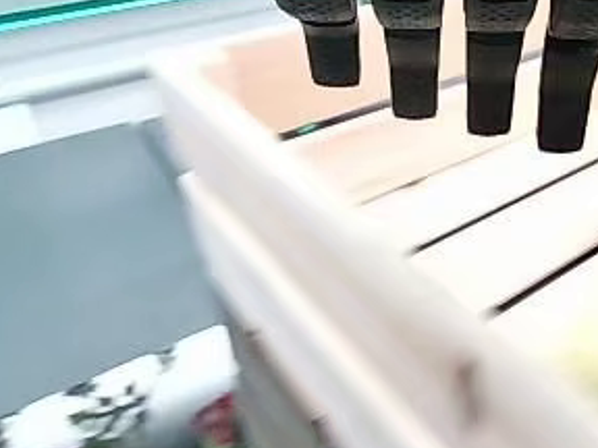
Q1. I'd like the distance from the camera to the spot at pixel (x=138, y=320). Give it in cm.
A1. 38.6 centimetres

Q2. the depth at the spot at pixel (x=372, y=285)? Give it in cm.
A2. 20.6 centimetres

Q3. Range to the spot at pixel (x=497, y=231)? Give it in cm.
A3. 37.2 centimetres

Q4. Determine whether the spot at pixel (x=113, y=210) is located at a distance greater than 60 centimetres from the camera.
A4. no

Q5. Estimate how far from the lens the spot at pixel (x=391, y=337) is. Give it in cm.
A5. 20.7 centimetres

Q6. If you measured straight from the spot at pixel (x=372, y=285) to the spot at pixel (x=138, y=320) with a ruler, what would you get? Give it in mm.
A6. 213 millimetres

